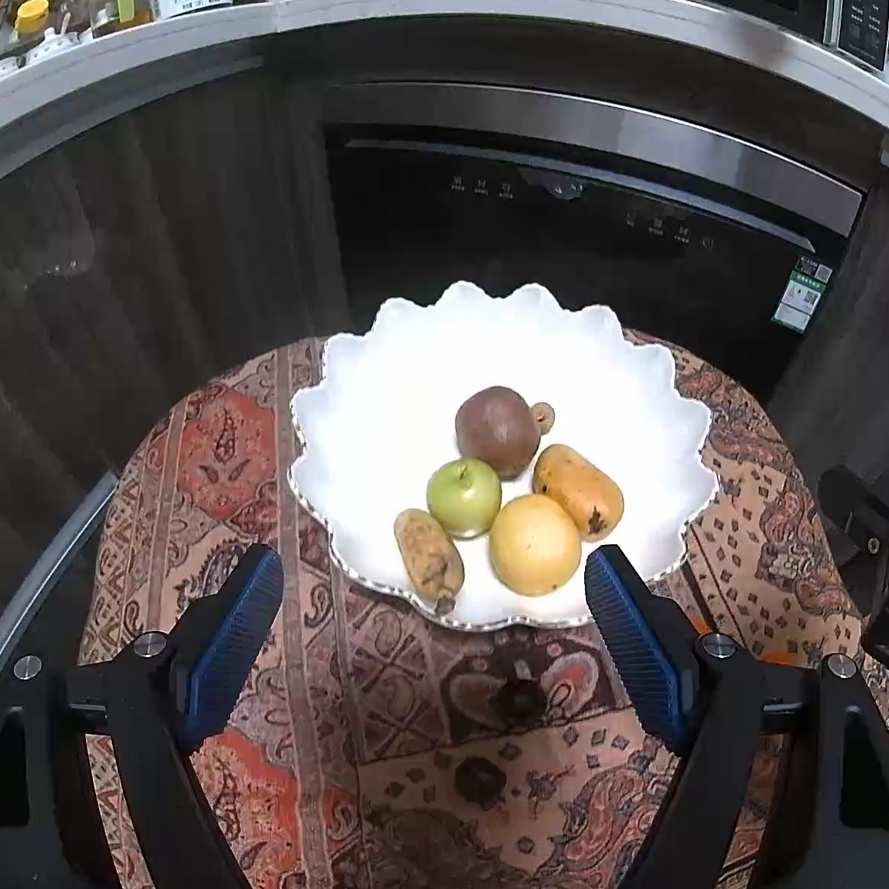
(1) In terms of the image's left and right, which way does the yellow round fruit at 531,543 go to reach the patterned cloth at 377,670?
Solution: left
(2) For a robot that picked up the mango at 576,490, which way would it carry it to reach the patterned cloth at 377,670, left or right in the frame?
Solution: left
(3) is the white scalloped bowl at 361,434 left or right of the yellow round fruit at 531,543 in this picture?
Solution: left
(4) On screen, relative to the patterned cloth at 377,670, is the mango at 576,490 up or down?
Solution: up
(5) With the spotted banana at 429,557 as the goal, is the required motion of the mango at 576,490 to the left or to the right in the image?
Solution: left
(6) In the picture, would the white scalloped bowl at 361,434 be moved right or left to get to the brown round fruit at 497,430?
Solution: right
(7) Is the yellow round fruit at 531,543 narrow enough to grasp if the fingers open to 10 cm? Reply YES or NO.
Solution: YES
